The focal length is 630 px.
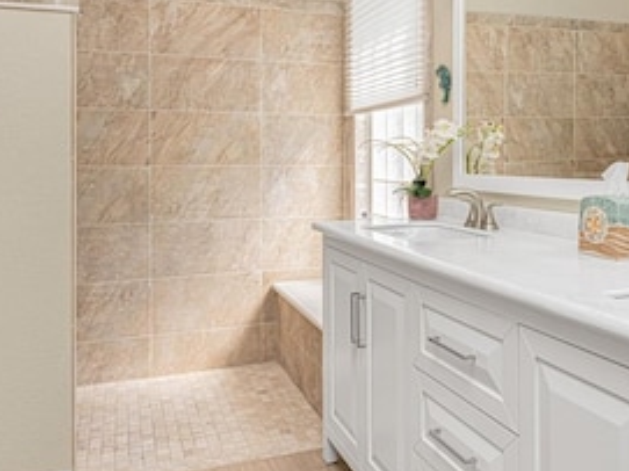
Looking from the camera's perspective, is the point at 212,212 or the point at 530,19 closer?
the point at 530,19

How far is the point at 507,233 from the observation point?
217cm

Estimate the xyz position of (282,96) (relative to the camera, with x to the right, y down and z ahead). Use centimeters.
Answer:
(-18, -83, 364)

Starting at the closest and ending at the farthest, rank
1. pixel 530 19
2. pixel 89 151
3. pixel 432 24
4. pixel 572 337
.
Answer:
pixel 572 337 < pixel 530 19 < pixel 432 24 < pixel 89 151

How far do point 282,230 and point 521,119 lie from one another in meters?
1.87

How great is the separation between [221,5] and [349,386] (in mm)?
2268

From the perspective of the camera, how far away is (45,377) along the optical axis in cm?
238

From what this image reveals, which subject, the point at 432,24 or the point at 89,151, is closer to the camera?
the point at 432,24

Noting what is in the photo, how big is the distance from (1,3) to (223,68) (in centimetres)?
146

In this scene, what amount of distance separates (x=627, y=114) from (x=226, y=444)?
203cm

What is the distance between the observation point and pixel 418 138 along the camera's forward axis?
3102 mm

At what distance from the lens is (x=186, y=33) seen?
342cm

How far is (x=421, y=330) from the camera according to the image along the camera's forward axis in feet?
5.48

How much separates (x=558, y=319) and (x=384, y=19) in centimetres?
237

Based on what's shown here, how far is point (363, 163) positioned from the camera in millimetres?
3673

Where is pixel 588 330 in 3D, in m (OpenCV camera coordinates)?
(0.47, 0.16, 1.07)

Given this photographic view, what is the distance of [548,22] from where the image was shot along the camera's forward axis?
1980 mm

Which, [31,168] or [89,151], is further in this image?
[89,151]

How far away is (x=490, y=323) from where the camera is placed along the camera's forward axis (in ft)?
4.43

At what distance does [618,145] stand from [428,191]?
3.18ft

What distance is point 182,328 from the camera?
362 cm

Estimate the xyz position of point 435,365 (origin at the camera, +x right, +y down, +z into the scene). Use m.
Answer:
(0.31, 0.31, 1.60)

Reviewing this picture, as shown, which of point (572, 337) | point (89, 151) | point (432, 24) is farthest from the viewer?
point (89, 151)
